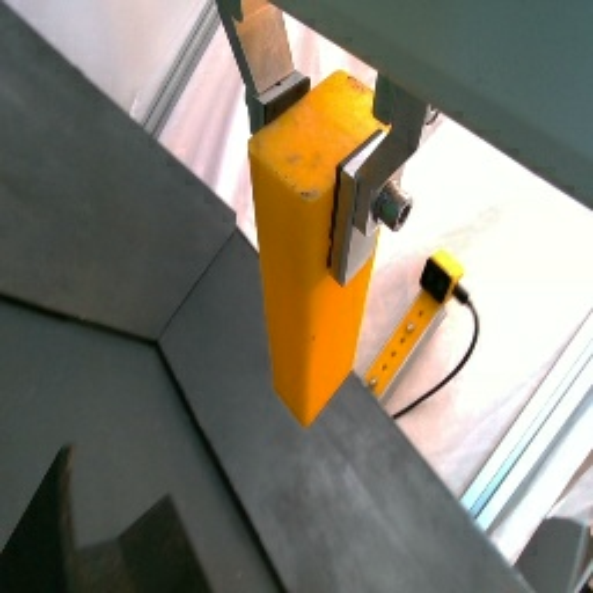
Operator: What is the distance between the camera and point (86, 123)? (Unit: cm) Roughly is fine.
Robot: 41 cm
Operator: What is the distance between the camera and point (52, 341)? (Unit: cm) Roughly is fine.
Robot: 35 cm
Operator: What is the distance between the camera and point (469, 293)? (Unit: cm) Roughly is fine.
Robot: 54 cm
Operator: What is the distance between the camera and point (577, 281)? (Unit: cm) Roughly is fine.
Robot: 48 cm
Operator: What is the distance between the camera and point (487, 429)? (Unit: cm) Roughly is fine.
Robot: 49 cm
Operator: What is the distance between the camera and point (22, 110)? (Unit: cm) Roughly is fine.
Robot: 35 cm
